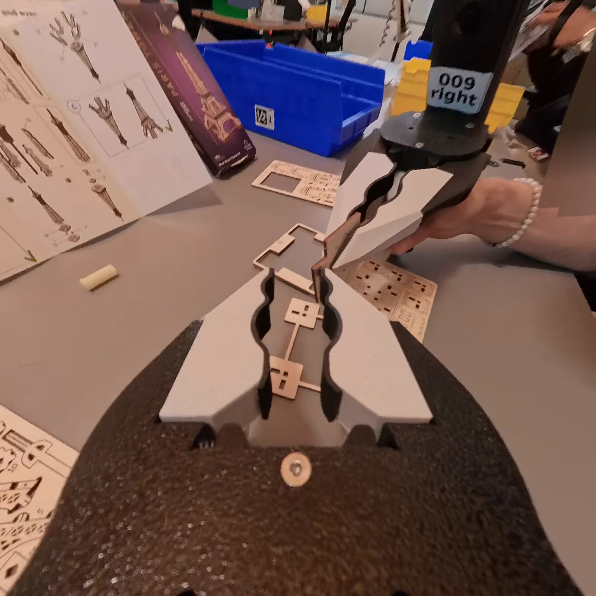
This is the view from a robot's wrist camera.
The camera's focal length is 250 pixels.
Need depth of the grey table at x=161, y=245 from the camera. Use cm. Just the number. 25.0
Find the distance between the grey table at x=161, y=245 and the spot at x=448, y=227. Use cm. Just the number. 28.0
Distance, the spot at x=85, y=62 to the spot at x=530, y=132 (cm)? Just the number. 126.9
